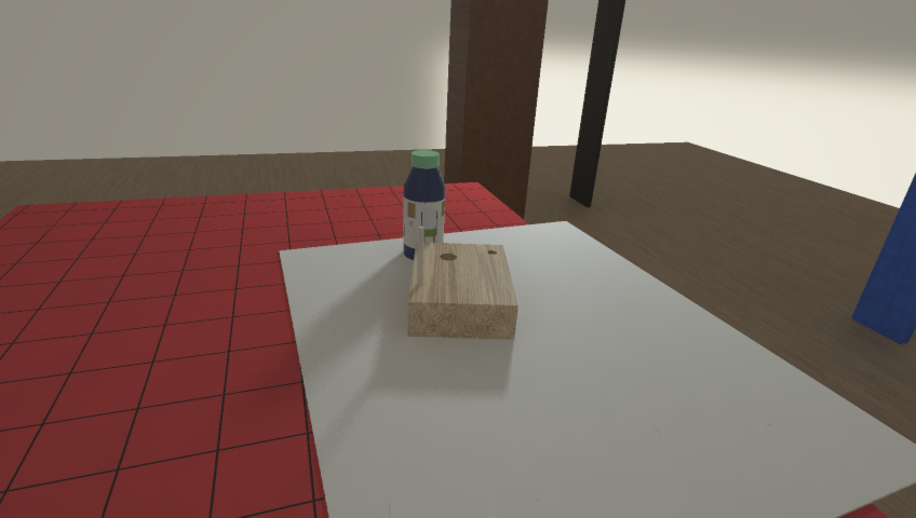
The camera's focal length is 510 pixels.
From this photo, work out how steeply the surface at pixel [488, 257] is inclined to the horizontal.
4°.
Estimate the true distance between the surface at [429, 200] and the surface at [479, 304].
16.6 centimeters.
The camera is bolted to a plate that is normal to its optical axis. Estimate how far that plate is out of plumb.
25°.
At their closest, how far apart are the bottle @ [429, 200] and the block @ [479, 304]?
2.3 centimeters.
